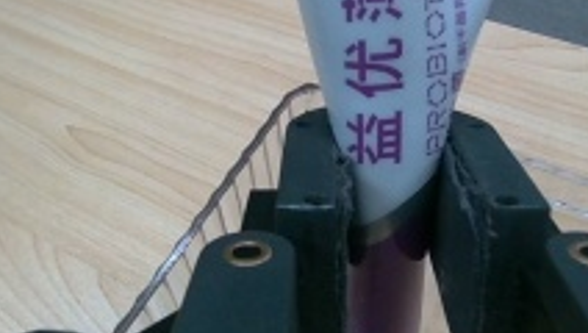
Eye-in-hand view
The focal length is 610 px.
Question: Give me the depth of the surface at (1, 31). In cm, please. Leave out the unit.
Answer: 36.1

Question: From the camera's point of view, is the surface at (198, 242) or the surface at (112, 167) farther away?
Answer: surface at (112, 167)

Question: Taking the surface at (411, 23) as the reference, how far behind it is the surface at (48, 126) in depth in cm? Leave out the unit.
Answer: 23.0

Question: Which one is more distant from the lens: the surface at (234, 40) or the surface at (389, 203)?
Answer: surface at (234, 40)

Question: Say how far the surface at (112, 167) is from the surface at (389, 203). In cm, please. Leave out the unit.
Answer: 21.9

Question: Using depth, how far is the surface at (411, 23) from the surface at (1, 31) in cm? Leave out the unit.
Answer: 34.6

